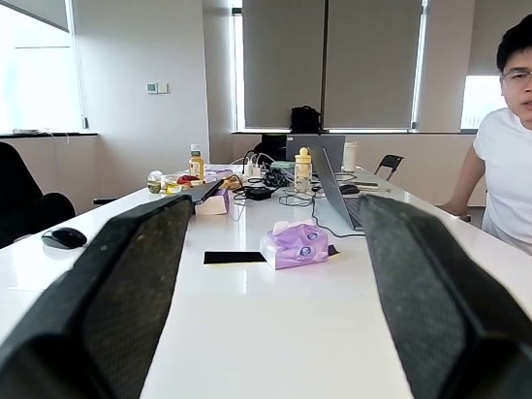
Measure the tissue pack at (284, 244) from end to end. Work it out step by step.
Physical size ≈ 14.4 cm
Edge pixels: (260, 248), (329, 237)
Apparent size = √((329 - 260)² + (248 - 237)²) = 70 px
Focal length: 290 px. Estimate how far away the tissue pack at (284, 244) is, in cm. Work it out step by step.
Depth = focal length × physical size / apparent size = 290 × 14.4 / 70 = 59.7 cm
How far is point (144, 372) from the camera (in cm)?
7.1
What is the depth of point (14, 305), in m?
0.441
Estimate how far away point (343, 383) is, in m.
0.316
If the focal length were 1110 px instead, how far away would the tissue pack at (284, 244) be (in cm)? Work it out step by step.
Depth = focal length × physical size / apparent size = 1110 × 14.4 / 70 = 228.3 cm
